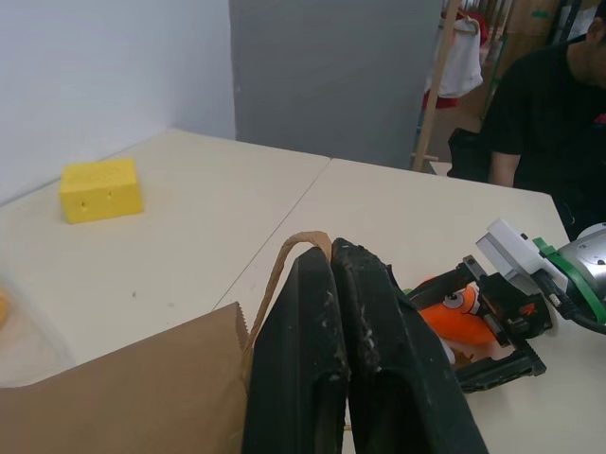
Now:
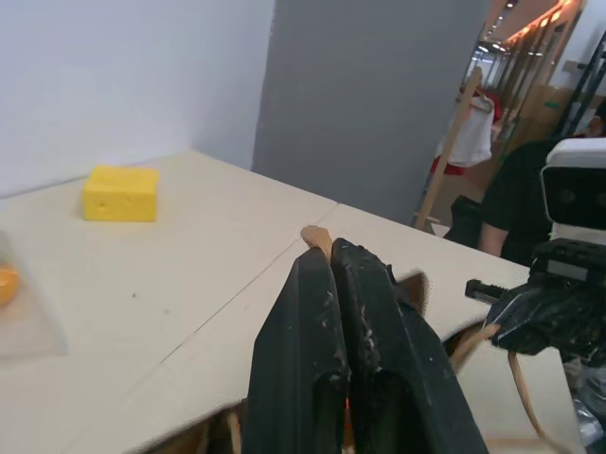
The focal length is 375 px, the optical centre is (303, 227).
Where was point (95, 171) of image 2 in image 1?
[68, 170]
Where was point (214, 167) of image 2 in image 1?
[195, 144]
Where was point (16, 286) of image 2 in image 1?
[5, 309]
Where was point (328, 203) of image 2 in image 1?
[320, 161]
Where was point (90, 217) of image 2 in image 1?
[73, 219]
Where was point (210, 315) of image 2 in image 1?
[215, 301]
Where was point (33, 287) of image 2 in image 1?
[26, 304]
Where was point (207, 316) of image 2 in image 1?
[212, 303]
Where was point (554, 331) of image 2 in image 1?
moved
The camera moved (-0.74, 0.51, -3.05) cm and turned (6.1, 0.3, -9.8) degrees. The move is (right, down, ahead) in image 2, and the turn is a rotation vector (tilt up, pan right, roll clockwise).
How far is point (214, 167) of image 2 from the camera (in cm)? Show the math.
In image 1: (195, 144)
Lens distortion: small
Corrected for the turn = (195, 144) rotated by (-6.1, -0.3, 9.8) degrees = (207, 168)
Parallax in x = 207 - 214 = -7 px, too small to triangulate
Depth ≈ 80.2 cm
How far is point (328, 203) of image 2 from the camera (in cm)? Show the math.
In image 1: (320, 161)
Lens distortion: small
Corrected for the turn = (320, 161) rotated by (-6.1, -0.3, 9.8) degrees = (325, 205)
Parallax in x = 325 - 328 = -3 px, too small to triangulate
Depth ≈ 77.2 cm
